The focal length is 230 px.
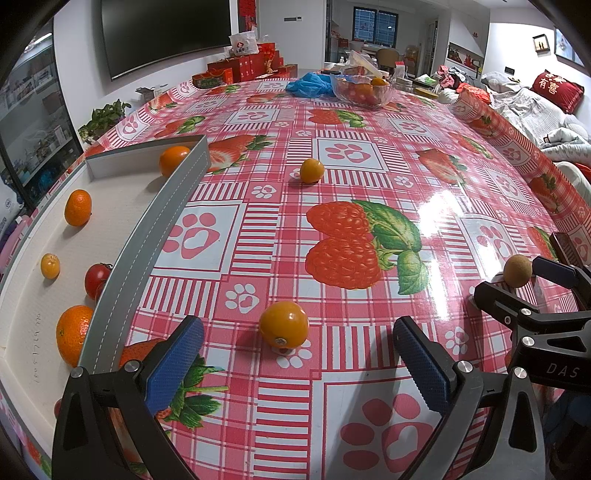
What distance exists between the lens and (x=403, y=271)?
13.5cm

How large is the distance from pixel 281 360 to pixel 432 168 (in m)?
0.248

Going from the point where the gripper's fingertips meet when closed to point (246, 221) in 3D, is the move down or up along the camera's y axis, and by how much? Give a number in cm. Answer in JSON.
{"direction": "up", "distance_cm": 5.7}

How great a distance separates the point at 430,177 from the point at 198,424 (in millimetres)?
282

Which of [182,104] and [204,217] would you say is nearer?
[204,217]

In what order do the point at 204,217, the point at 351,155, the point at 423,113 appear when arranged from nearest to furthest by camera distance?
the point at 204,217 → the point at 351,155 → the point at 423,113

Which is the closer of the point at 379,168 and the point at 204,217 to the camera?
the point at 204,217

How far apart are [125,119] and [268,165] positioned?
1.088 ft

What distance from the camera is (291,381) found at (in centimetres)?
9.8

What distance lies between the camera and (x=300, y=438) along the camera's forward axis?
0.262ft

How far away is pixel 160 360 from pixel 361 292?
0.353ft

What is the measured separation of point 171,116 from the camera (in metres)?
0.350

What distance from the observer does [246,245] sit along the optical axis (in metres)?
0.148

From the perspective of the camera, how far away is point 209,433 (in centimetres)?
7.9

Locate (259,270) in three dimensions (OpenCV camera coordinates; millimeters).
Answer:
(-23, 11, 136)

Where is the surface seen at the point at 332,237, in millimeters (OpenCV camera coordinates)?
(23, -10, 152)

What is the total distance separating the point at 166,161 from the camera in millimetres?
172

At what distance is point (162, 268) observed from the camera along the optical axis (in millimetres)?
137

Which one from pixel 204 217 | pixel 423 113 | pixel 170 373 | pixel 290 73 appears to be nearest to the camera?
pixel 170 373

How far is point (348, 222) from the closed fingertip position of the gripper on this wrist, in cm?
7.4

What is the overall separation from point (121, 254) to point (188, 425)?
0.098 meters

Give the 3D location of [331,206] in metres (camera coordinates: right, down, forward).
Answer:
(0.026, -0.035, 0.172)

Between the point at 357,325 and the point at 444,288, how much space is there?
6.7 centimetres

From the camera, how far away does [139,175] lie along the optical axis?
0.674 feet

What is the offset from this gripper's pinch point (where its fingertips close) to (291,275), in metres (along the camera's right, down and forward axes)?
(-0.003, -0.021, 0.004)

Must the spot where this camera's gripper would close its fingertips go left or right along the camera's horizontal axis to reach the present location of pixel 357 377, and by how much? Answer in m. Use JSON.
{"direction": "right", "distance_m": 0.030}
